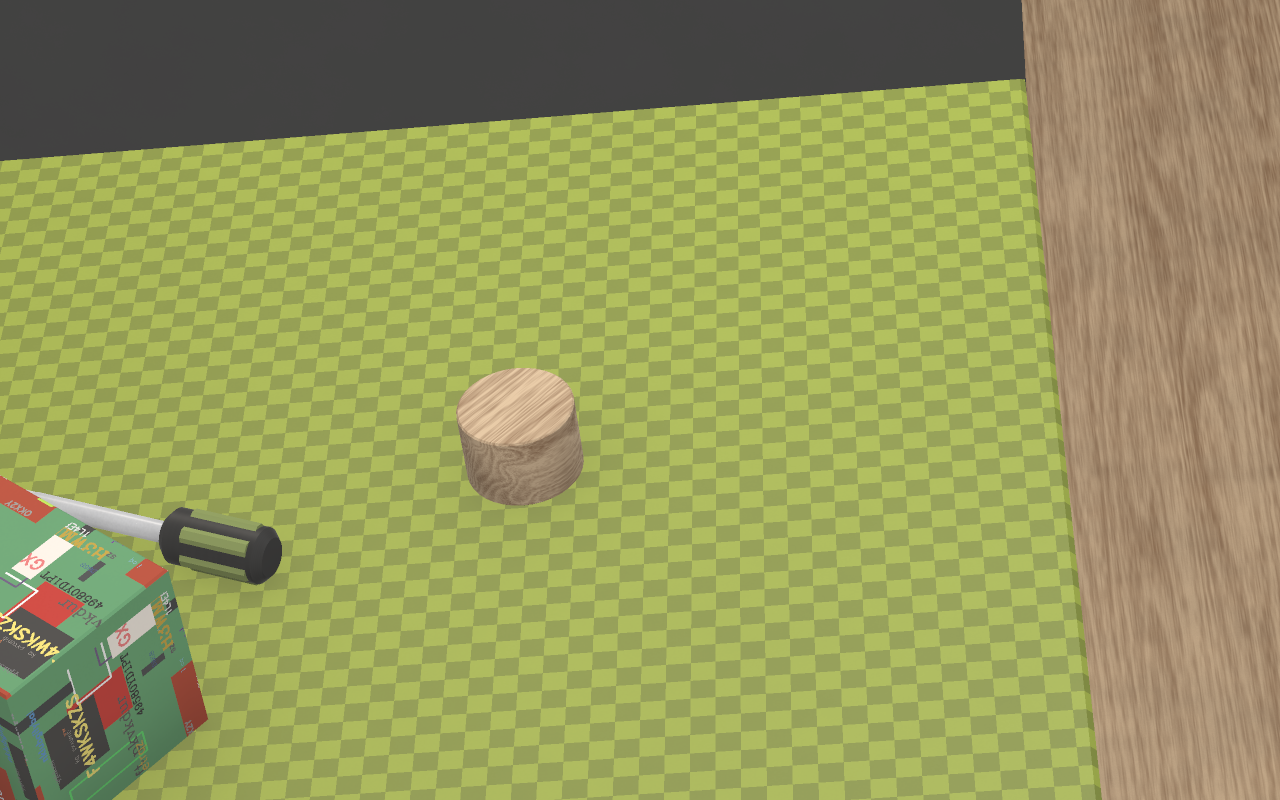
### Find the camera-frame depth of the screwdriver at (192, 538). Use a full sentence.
The distance from the camera to the screwdriver at (192, 538) is 1.25 meters.

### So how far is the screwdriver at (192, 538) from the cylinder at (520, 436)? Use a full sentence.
Between the screwdriver at (192, 538) and the cylinder at (520, 436), the distance is 0.12 meters.

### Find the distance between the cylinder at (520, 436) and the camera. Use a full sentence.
The cylinder at (520, 436) has a depth from the camera of 1.25 meters.

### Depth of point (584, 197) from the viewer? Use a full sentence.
The depth at point (584, 197) is 1.40 meters.

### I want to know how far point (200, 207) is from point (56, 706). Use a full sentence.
The distance of point (200, 207) from point (56, 706) is about 0.33 meters.

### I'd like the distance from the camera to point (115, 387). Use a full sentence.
In this image, the depth of point (115, 387) is roughly 1.34 meters.

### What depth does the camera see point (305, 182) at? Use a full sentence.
Point (305, 182) appears at a camera distance of 1.43 meters.

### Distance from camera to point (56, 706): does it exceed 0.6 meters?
Yes.

